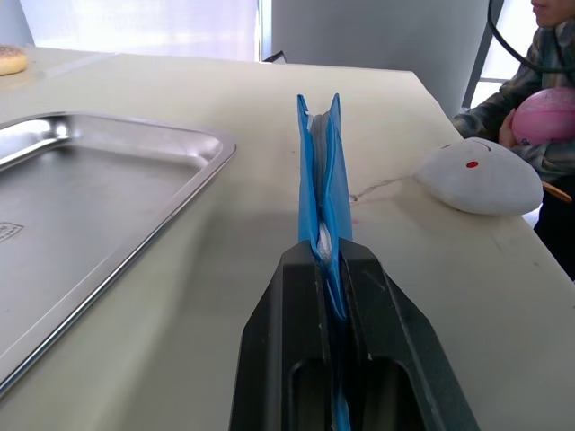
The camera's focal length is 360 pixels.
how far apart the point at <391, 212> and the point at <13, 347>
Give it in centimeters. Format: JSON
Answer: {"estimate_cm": 22.1}
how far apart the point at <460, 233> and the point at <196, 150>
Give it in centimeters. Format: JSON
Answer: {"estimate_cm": 21.9}
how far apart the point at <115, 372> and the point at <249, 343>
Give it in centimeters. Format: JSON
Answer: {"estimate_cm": 11.6}
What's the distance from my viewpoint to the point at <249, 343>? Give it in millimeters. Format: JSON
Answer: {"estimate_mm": 64}
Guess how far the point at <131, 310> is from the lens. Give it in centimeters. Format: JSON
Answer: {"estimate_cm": 17.6}
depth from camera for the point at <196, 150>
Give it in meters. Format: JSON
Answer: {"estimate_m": 0.307}
